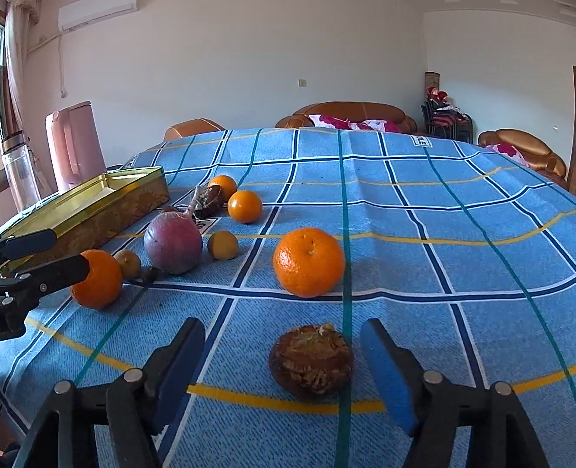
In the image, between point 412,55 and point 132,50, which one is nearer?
point 132,50

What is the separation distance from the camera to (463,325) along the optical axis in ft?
0.438

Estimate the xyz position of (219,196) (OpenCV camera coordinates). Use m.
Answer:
(-0.078, -0.044, 0.296)

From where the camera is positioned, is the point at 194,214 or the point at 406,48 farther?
the point at 406,48

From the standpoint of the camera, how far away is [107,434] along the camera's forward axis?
0.263ft

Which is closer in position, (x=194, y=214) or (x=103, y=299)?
(x=103, y=299)

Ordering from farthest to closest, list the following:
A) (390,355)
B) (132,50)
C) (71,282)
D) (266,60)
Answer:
(266,60), (132,50), (71,282), (390,355)

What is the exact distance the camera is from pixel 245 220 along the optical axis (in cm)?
27.0

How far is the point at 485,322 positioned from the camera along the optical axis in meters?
0.132

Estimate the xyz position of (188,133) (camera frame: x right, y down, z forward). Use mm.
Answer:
(-568, -588, 1381)

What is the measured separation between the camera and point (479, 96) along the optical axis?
2.805m

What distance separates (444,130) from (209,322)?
404.4 cm

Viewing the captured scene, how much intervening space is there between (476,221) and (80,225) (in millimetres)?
447

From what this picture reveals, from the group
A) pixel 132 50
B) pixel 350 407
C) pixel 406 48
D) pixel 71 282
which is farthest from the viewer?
pixel 406 48

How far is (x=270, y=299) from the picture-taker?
0.171 metres

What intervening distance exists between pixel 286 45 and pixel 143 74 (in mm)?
1530

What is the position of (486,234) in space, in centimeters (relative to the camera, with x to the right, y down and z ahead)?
(21.0, -0.4, 22.3)

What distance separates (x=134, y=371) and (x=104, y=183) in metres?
0.498

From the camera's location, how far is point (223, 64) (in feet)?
7.282

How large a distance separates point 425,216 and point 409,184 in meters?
0.101

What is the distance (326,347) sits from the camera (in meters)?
0.111

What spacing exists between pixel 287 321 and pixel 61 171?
53.5 centimetres

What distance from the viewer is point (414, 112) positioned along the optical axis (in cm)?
356.9
